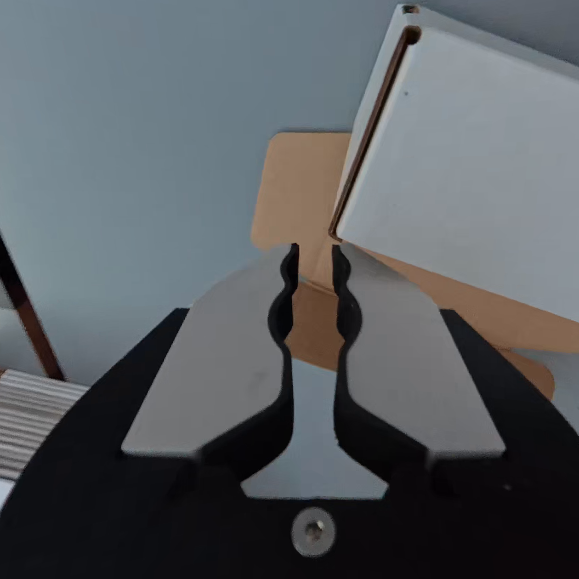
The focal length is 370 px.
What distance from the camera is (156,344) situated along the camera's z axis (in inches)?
3.39

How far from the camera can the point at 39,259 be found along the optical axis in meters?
0.296

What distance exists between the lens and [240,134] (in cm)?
19.8

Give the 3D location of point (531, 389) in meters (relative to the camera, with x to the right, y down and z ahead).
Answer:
(0.048, 0.020, 0.071)

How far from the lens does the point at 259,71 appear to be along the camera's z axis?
17.7cm

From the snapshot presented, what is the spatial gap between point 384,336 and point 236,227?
0.169m

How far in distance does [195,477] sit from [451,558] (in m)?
0.040

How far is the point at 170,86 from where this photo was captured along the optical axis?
19.1 centimetres

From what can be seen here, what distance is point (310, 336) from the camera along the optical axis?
0.781ft

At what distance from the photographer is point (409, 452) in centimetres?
6.3

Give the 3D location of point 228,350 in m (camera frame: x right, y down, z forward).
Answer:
(-0.013, 0.013, 0.084)

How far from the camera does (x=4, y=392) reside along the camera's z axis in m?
0.392

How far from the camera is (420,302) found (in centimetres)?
9.4

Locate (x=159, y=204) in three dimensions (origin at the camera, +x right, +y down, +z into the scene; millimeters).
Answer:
(-81, -54, 239)

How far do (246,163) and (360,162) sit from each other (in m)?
0.129
